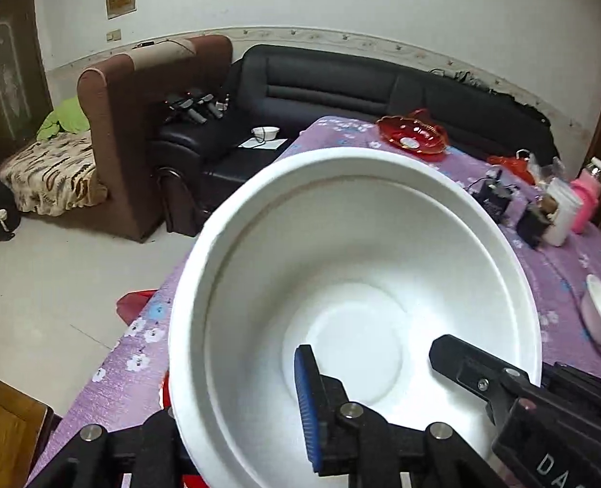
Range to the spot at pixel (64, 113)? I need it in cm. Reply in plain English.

The spot at pixel (64, 113) appears at a camera distance of 160.8 centimeters.

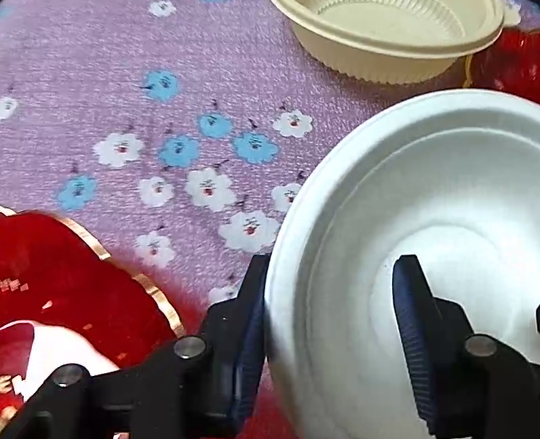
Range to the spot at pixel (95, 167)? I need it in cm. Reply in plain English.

The spot at pixel (95, 167) appears at a camera distance of 21.2 centimeters.

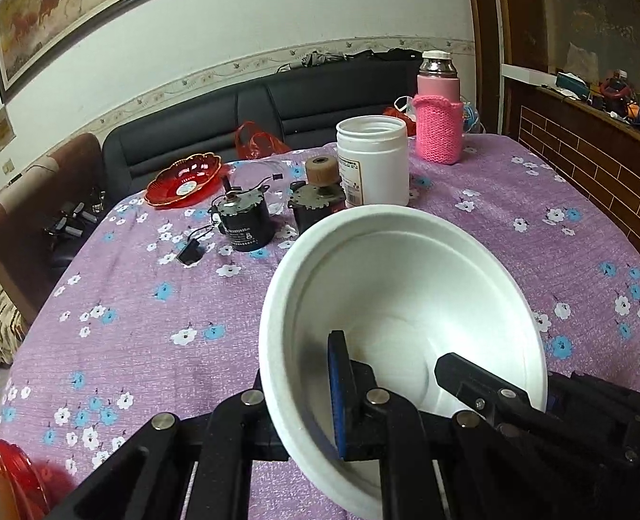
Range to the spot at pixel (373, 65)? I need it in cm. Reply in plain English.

The spot at pixel (373, 65) appears at a camera distance of 115.3 centimeters.

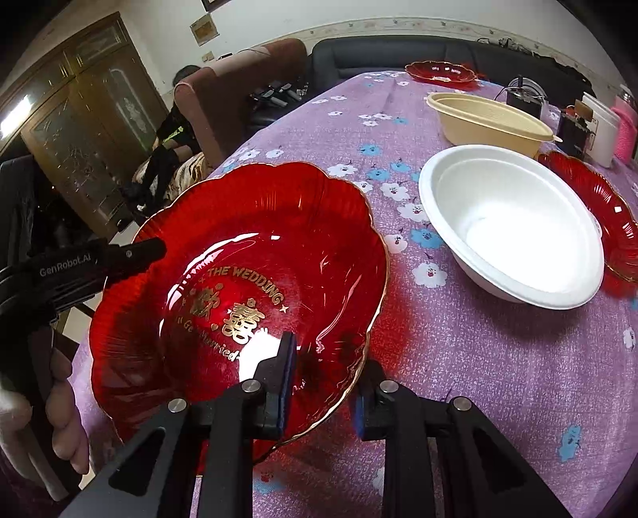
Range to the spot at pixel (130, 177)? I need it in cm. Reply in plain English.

The spot at pixel (130, 177) appears at a camera distance of 212.2 centimeters.

